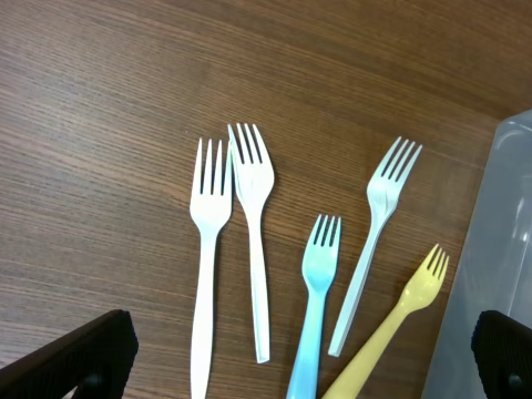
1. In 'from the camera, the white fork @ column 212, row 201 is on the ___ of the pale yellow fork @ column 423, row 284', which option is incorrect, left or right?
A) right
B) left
A) right
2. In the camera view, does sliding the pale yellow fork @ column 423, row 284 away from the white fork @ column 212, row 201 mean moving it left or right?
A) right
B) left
A) right
